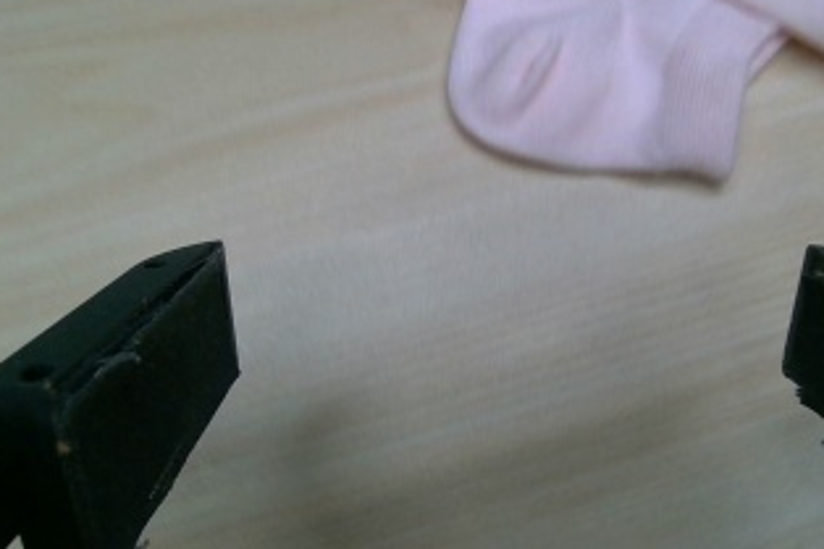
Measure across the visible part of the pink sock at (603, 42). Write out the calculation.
Actual size ~ 8.5 cm
Edges: (457, 34), (769, 53)
Apparent size = sqrt((769 - 457)**2 + (53 - 34)**2) = 313 px
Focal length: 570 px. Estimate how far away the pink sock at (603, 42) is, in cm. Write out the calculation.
Depth = focal length * actual size / apparent size = 570 * 8.5 / 313 = 15.5 cm
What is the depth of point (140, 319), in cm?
6.8
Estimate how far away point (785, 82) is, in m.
0.15
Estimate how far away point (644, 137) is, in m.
0.14
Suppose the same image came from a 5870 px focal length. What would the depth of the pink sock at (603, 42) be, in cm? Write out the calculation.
Depth = focal length * actual size / apparent size = 5870 * 8.5 / 313 = 159.4 cm
